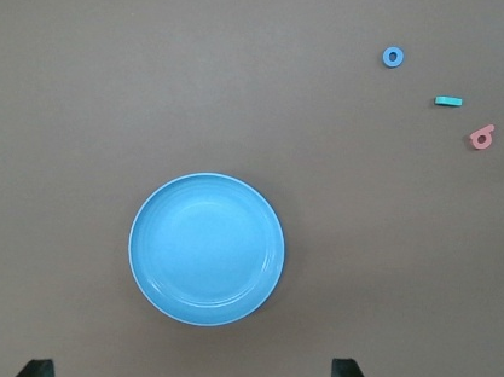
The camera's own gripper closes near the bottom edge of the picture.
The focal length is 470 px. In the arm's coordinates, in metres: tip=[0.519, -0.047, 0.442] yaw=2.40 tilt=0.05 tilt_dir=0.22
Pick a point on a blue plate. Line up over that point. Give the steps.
Blue plate: at (206, 248)
Going straight down, the gripper lands at: (226, 195)
Error right in the image ≈ -0.028 m
Error up in the image ≈ -0.067 m
Image right, in the arm's axes = (cos(yaw), sin(yaw)) = (cos(2.40), sin(2.40)) = (-0.737, 0.675)
Image up, in the arm's axes = (-sin(yaw), cos(yaw)) = (-0.675, -0.737)
Move = error right × image right + error up × image up = -0.028 × (-0.737, 0.675) + (-0.067) × (-0.675, -0.737) = (0.066, 0.030) m
Goal = tip + move = (0.519, -0.047) + (0.066, 0.030) = (0.585, -0.017) m
Length of the move = √(0.066² + 0.030²) = 0.072 m
Lined up before the move (within 0.02 m)? 0.072 ≥ 0.02, so no
